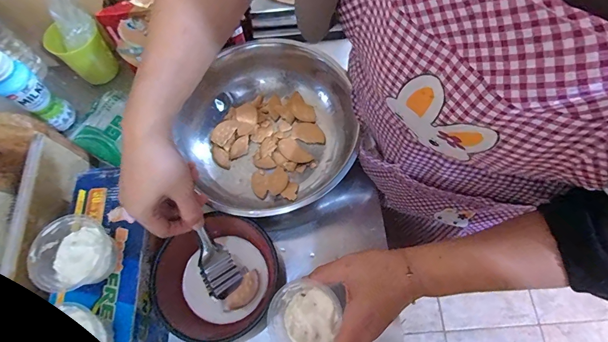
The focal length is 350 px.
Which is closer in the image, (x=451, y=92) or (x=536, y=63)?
(x=536, y=63)

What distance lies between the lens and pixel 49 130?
0.44 metres

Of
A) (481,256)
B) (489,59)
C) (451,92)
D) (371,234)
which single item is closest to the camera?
(489,59)

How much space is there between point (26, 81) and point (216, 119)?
25.4cm

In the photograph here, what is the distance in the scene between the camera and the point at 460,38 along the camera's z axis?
16.6cm

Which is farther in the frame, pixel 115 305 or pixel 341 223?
pixel 341 223

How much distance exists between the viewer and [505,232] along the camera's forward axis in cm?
30.3

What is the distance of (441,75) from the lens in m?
0.19

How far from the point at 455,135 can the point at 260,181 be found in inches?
13.01

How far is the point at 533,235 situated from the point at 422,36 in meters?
0.21

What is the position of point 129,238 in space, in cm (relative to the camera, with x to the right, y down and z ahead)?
(-19.6, 7.6, 38.8)

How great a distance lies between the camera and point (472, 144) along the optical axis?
20.8 cm

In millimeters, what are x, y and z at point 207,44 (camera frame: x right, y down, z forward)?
(-89, -116, 318)

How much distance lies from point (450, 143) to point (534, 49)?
0.09 meters

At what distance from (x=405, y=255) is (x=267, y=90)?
1.095ft

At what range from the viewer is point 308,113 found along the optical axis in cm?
53.5

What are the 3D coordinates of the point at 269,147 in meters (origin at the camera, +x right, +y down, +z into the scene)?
(-0.052, -0.036, 0.520)

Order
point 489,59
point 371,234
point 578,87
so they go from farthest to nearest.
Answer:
point 371,234, point 489,59, point 578,87

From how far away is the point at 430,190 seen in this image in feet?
1.28

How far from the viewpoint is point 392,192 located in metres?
0.45

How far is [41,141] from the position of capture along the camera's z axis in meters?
0.43

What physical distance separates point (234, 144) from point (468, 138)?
1.243 feet

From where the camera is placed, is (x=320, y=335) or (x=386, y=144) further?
(x=386, y=144)
